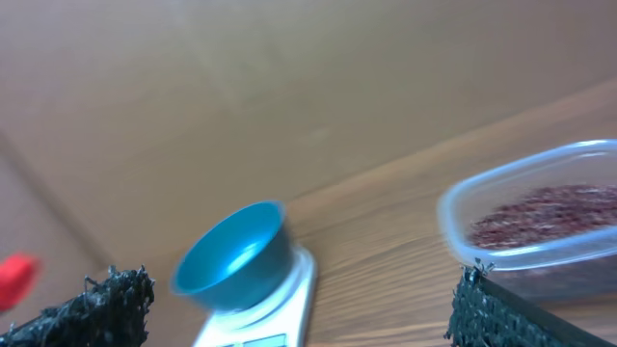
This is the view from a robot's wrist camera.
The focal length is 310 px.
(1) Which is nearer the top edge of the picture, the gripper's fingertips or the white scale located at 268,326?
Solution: The gripper's fingertips.
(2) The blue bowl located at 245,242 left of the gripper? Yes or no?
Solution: Yes.
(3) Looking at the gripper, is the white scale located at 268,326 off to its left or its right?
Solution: left
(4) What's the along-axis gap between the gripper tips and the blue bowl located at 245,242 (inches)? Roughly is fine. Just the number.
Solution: 13
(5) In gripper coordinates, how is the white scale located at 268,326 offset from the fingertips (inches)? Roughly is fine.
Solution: left by 2, down by 9 and forward by 7
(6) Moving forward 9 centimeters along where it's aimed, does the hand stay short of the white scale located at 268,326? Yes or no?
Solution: Yes.
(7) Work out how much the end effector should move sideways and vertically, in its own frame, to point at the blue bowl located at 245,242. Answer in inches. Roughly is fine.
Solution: left by 4 and down by 9
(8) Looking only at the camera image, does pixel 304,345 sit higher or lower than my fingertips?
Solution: Lower.
